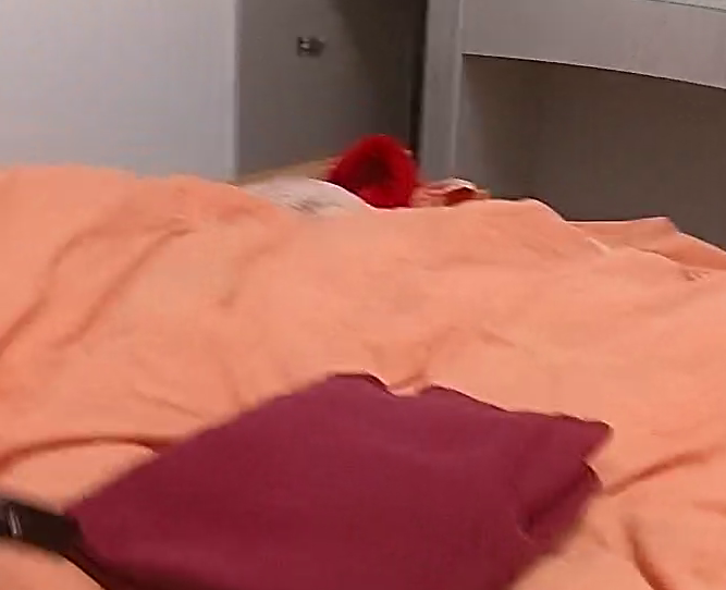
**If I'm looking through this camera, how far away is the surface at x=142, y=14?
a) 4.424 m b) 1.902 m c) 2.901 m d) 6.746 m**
b

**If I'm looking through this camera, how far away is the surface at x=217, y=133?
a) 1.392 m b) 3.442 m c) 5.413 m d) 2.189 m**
d

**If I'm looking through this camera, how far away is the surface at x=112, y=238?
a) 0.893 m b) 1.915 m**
a

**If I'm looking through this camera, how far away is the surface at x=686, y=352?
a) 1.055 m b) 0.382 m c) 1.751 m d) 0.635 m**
d

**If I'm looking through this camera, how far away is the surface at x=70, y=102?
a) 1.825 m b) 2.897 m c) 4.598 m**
a

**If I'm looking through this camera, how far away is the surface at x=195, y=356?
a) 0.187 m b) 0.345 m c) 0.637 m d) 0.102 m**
c

